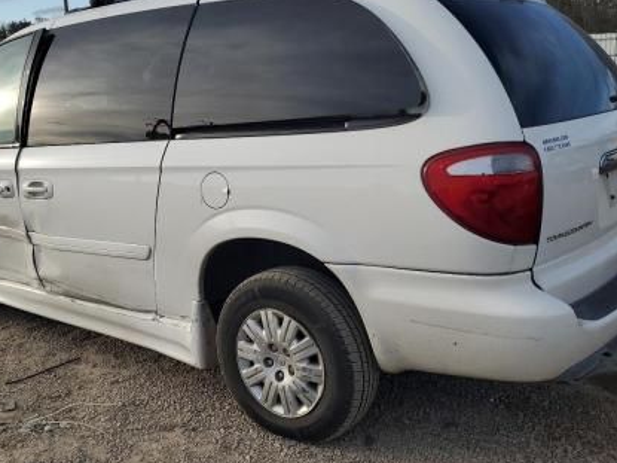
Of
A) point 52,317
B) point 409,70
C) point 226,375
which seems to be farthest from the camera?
point 52,317

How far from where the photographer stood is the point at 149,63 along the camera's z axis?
3.49 m

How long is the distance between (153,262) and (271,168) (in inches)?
32.9

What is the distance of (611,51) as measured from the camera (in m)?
35.2

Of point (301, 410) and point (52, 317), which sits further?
point (52, 317)

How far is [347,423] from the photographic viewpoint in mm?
3048

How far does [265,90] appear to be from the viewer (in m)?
3.07

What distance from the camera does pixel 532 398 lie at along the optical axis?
356 centimetres

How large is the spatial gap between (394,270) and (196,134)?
1092 mm

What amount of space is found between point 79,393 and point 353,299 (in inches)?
64.9

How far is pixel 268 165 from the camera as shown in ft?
9.70

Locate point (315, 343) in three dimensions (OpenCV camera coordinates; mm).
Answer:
(27, 437, 2985)

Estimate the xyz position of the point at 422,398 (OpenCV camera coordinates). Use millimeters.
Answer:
(536, 783, 3619)

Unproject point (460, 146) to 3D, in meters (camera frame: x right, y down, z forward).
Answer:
(0.51, -0.29, 2.59)

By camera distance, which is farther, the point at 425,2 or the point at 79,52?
the point at 79,52

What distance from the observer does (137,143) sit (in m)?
3.44

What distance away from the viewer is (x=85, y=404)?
11.9 feet

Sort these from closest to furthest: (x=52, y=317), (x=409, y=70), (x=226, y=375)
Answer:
(x=409, y=70) → (x=226, y=375) → (x=52, y=317)

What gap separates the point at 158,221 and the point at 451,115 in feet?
4.63

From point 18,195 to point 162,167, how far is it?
1102 mm

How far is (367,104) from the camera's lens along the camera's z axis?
9.17ft

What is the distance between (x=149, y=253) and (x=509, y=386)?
1.83m
